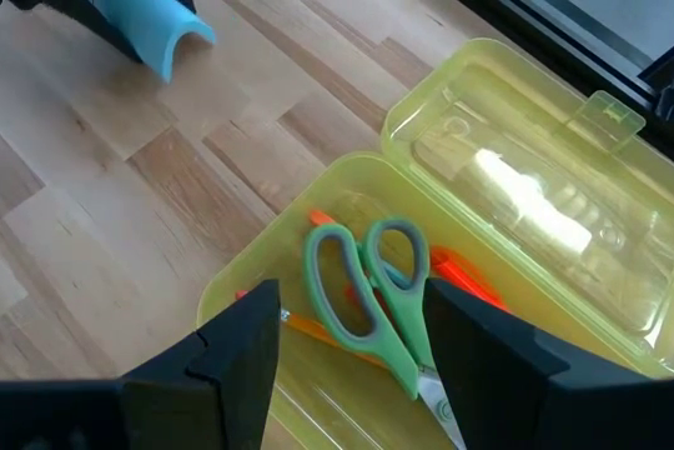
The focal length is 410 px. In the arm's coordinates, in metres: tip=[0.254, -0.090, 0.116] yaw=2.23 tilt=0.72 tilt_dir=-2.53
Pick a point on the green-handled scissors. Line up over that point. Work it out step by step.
Green-handled scissors: at (405, 354)
Spot straight below the gripper: (333, 333)
Gap right in the picture ≈ 0.038 m
Gap up in the picture ≈ -0.010 m
Picture right, in the arm's axes = (cos(yaw), sin(yaw)) = (cos(2.23), sin(2.23)) = (-0.612, 0.790)
Picture up, in the arm's axes = (-sin(yaw), cos(yaw)) = (-0.790, -0.612)
Move = gap right · picture right + gap up · picture up = 0.038 · (-0.612, 0.790) + (-0.010) · (-0.790, -0.612) = (-0.015, 0.036) m
Goal = tip + move = (0.254, -0.090) + (-0.015, 0.036) = (0.239, -0.054) m
Distance to move = √((-0.015)² + 0.036²) = 0.039 m
Lined up before moving (within 0.02 m)? 0.039 ≥ 0.02, so no
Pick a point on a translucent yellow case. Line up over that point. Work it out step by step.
Translucent yellow case: at (516, 168)
Spot straight below the gripper: (333, 333)
Gap right in the picture ≈ 0.130 m
Gap up in the picture ≈ 0.114 m
Picture right, in the arm's axes = (cos(yaw), sin(yaw)) = (cos(2.23), sin(2.23)) = (-0.612, 0.790)
Picture up, in the arm's axes = (-sin(yaw), cos(yaw)) = (-0.790, -0.612)
Move = gap right · picture right + gap up · picture up = 0.130 · (-0.612, 0.790) + 0.114 · (-0.790, -0.612) = (-0.170, 0.033) m
Goal = tip + move = (0.254, -0.090) + (-0.170, 0.033) = (0.084, -0.057) m
Distance to move = √((-0.170)² + 0.033²) = 0.173 m
Lined up before moving (within 0.02 m)? 0.173 ≥ 0.02, so no
